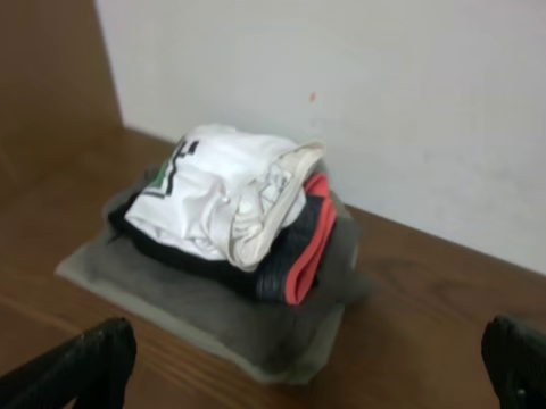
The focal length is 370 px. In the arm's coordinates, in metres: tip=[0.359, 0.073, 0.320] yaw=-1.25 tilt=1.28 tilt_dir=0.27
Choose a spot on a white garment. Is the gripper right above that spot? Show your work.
White garment: at (218, 203)
Spot straight below the gripper: below the picture
Offset right in the picture ≈ -0.070 m
Offset up in the picture ≈ 0.263 m
Picture right, in the arm's axes = (cos(yaw), sin(yaw)) = (cos(-1.25), sin(-1.25)) = (0.315, -0.949)
Picture up, in the arm's axes = (-sin(yaw), cos(yaw)) = (0.949, 0.315)
Move = offset right * picture right + offset up * picture up = -0.070 * (0.315, -0.949) + 0.263 * (0.949, 0.315) = (0.228, 0.149) m
Goal = tip + move = (0.359, 0.073) + (0.228, 0.149) = (0.587, 0.222) m
Distance to move = sqrt(0.228^2 + 0.149^2) = 0.272 m
Lined up (within 0.02 m)? 0.272 >= 0.02, so no
